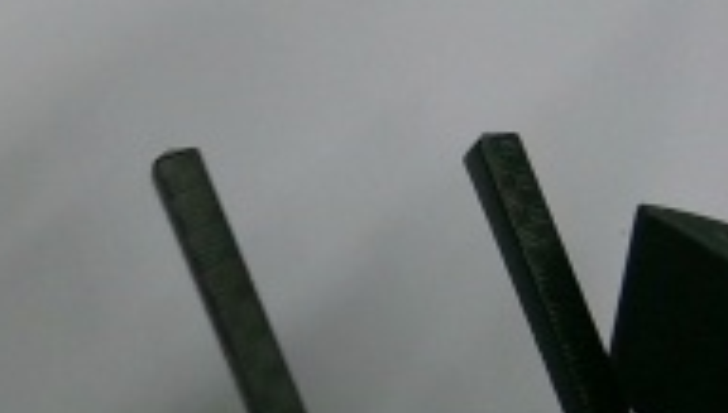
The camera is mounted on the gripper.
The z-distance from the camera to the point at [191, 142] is 163 mm.
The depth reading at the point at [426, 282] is 166 mm.
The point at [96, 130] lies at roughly 159 mm from the camera.
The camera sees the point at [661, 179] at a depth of 189 mm.
